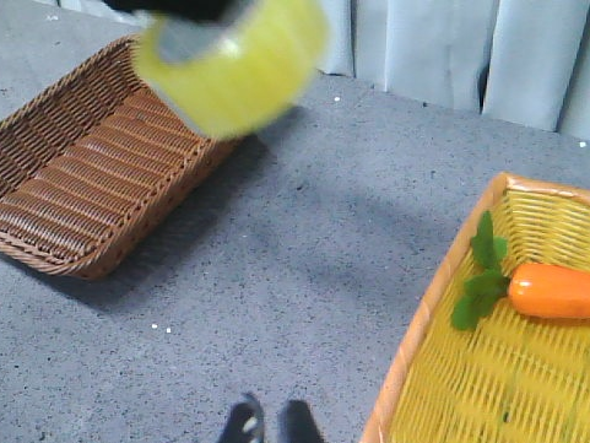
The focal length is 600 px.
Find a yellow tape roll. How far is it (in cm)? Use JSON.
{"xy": [231, 88], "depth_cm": 31.0}
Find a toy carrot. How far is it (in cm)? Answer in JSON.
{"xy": [547, 291], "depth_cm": 44.7}
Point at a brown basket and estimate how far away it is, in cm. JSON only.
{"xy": [70, 181], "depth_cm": 66.2}
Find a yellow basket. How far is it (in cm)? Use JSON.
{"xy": [515, 420], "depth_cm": 42.4}
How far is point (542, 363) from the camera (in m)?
0.45
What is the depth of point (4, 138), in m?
0.65
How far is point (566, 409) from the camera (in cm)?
42.5
